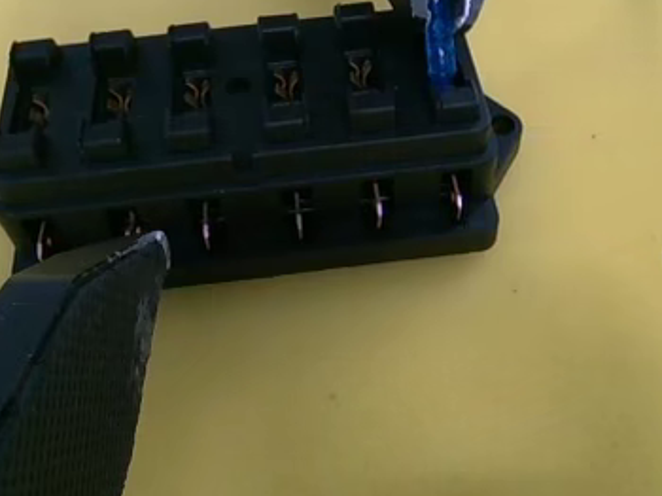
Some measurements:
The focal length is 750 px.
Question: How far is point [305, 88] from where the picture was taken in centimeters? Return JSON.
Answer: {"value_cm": 13.3}

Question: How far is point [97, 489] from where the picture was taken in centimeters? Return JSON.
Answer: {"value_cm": 7.9}

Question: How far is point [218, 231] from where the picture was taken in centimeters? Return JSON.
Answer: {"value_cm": 13.6}

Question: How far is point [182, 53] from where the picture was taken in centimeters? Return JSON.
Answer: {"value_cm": 13.8}

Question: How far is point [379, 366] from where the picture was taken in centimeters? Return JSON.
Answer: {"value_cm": 13.1}

